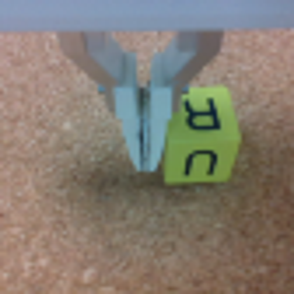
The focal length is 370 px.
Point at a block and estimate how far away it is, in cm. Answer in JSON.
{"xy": [204, 138], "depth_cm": 16.1}
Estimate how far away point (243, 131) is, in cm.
20.9
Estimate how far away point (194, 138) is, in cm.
16.1
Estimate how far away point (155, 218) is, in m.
0.187
